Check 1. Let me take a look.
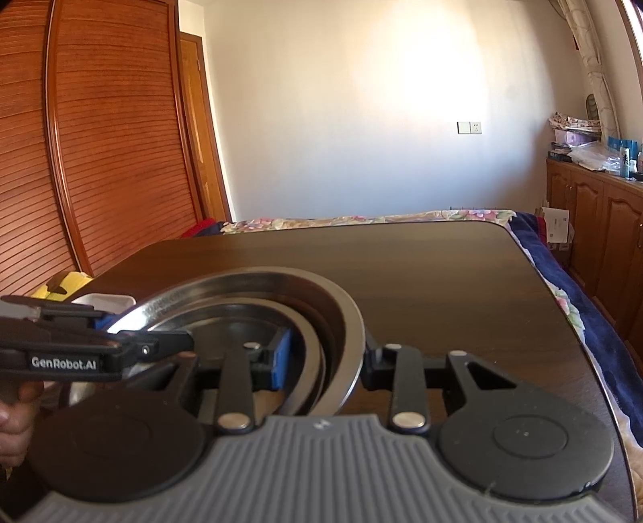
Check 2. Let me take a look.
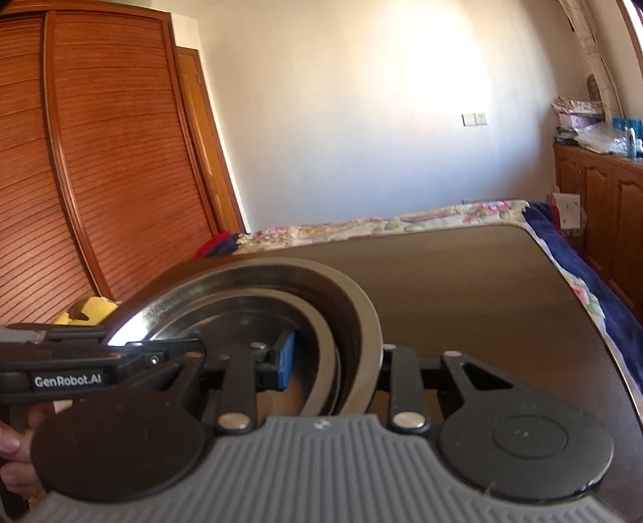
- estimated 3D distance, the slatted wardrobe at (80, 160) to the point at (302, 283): 3.5 ft
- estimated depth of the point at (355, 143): 6.3 ft
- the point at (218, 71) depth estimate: 6.4 ft
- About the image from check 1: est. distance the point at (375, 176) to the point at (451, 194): 1.8 ft
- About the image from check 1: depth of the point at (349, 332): 0.4 ft
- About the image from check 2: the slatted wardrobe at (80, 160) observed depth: 2.3 ft
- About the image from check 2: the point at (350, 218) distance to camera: 7.1 ft
